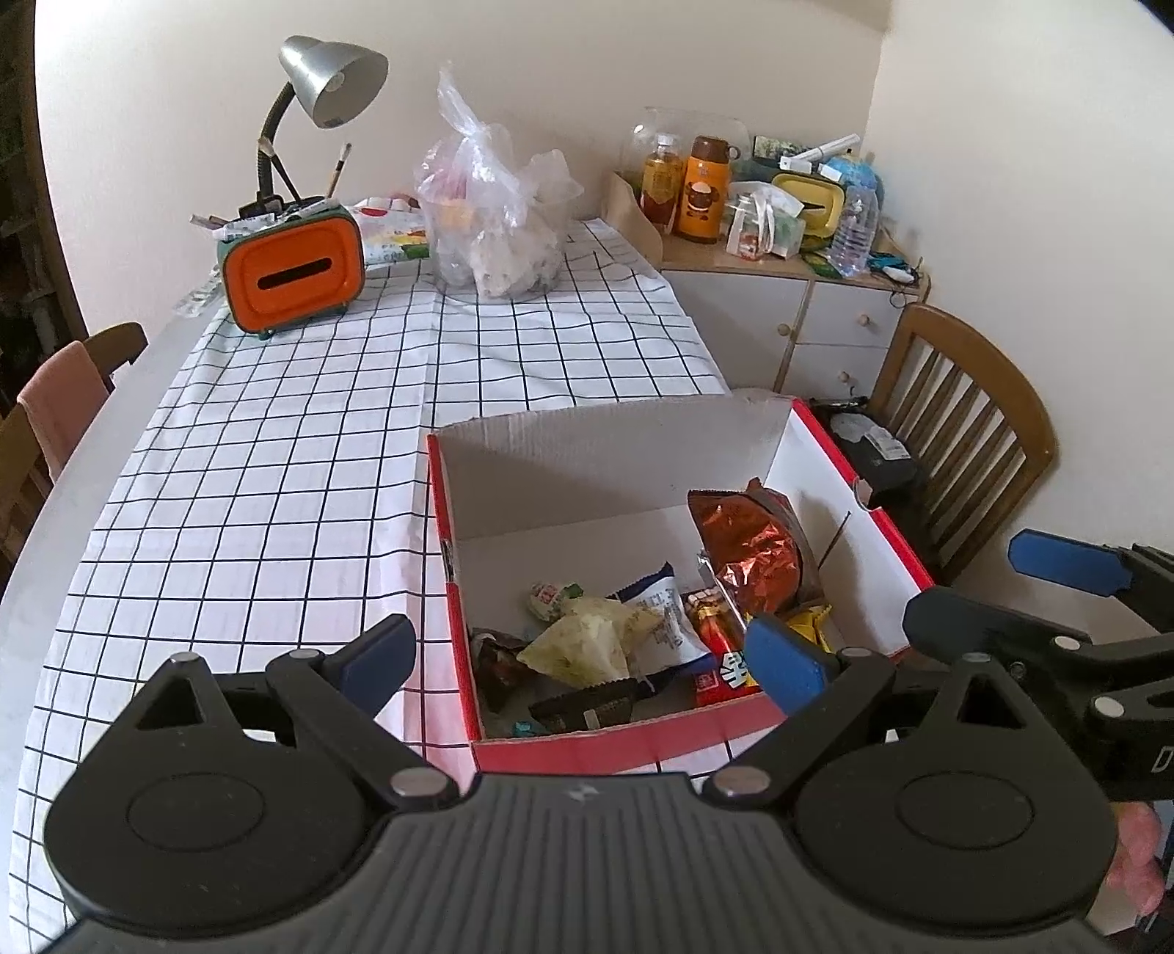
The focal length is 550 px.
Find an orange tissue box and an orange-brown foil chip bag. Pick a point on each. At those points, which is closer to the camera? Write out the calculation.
Orange tissue box: pixel (293, 275), depth: about 58.5 cm
Orange-brown foil chip bag: pixel (756, 543), depth: about 30.8 cm
Depths: 30.8 < 58.5
Closer to the camera: orange-brown foil chip bag
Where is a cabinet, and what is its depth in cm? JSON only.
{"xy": [771, 309], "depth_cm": 88.0}
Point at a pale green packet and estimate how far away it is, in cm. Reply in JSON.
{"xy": [587, 638], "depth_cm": 29.2}
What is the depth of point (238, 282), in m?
0.540
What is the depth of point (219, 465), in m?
0.452
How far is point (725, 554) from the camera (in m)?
0.317
